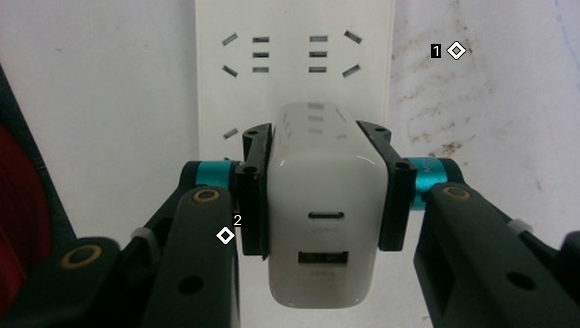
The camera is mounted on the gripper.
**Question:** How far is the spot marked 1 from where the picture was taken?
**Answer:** 0.142 m

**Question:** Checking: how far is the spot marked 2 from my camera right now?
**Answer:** 0.062 m

